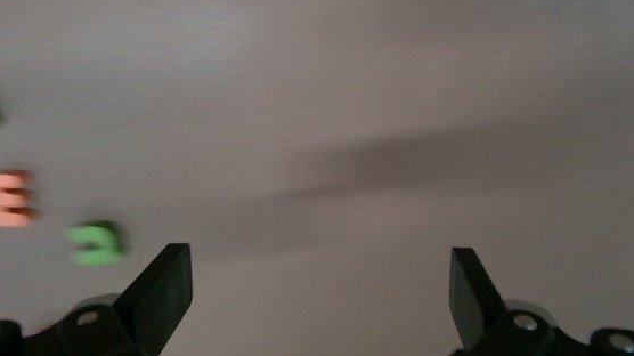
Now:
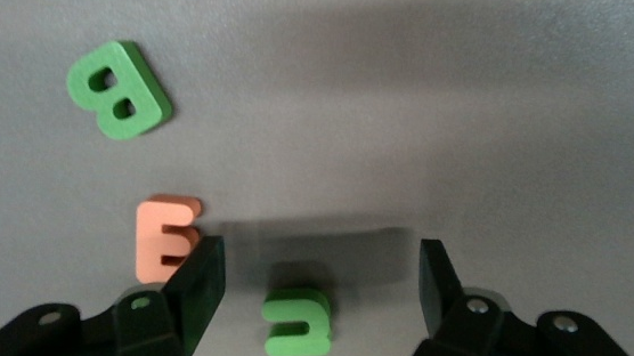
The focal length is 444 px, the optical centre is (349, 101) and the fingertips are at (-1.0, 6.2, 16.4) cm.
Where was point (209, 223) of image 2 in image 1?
[38, 186]
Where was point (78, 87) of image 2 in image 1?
out of view
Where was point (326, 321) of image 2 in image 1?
[111, 239]
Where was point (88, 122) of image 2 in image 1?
out of view
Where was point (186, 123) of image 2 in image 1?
[12, 125]
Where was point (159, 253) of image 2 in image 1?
[1, 206]
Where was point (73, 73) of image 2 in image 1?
out of view
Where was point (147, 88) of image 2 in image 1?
out of view
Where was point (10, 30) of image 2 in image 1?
out of view
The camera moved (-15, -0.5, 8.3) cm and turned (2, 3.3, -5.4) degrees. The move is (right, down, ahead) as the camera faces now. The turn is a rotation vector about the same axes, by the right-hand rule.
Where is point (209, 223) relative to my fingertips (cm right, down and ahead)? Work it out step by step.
In image 1: (38, 186)
Lens distortion: small
Without the rotation = (38, 186) rotated by (-2, -3.3, 5.4) degrees = (-12, 174)
Shift in x = -12 − 209 = -221 px
Pixels from centre = -12 − 349 = -361 px
Depth = (focal length × move right − pixels from centre × move ahead) ÷ shift = (444 × (-15) − (-361) × 8.3) ÷ (-221) = (-6660 − (-2996.3)) ÷ (-221) = -3663.7 ÷ (-221) = 16.6 cm
Right of the camera = (x − centre x) × depth ÷ focal length = (209 − 349) × 16.6 ÷ 444 = -5.2 cm
Down from the camera = (y − centre y) × depth ÷ focal length = (223 − 101) × 16.6 ÷ 444 = 4.6 cm
From the fingertips = (right, down, depth) − fingertips = (-5.2, 4.6, 16.6) − (-1.0, 6.2, 16.4) = (-4.2, -1.6, 0.2) cm
Is that point where the fingertips would close? maybe
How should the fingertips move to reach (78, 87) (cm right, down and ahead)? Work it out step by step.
In image 1: out of view, so can't triangulate
Estimated depth ≈ 14.7 cm
Right of the camera = (x − centre x) × depth ÷ focal length = (78 − 349) × 14.7 ÷ 444 = -9.0 cm
Down from the camera = (y − centre y) × depth ÷ focal length = (87 − 101) × 14.7 ÷ 444 = -0.5 cm
From the fingertips = (right, down, depth) − fingertips = (-9.0, -0.5, 14.7) − (-1.0, 6.2, 16.4) = (-8.0, -6.7, -1.7) cm
Is that point where the fingertips would close? no
